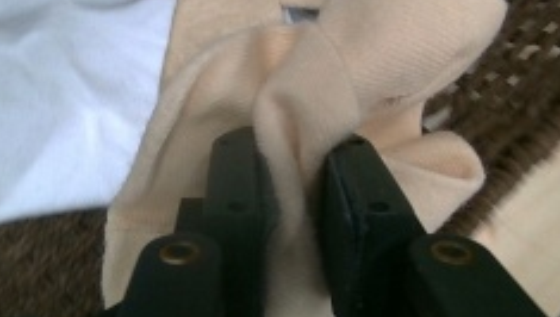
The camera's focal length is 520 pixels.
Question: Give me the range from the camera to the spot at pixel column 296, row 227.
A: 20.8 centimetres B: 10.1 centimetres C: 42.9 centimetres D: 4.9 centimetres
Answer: B

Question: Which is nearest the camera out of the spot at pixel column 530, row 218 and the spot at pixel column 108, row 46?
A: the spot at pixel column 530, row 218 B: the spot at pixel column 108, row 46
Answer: B

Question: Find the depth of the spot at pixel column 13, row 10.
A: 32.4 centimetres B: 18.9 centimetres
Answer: B

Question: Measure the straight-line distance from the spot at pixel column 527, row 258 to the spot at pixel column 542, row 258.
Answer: 1.0 centimetres.

